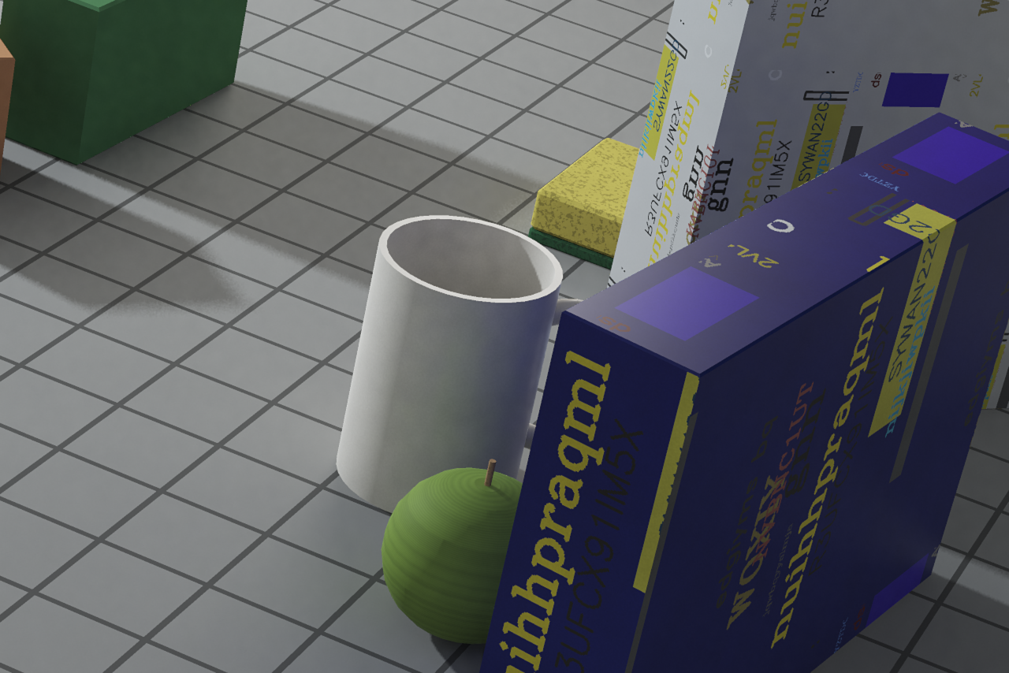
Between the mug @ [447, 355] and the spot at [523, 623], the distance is 18.7 centimeters.
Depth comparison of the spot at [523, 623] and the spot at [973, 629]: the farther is the spot at [973, 629].
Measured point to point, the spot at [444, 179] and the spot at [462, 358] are 33.8 centimeters apart.
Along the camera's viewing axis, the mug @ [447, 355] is 115.6 centimeters out.
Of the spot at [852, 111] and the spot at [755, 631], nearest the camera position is the spot at [755, 631].
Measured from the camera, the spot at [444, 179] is 148.3 centimeters away.
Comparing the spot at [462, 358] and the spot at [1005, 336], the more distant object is the spot at [1005, 336].
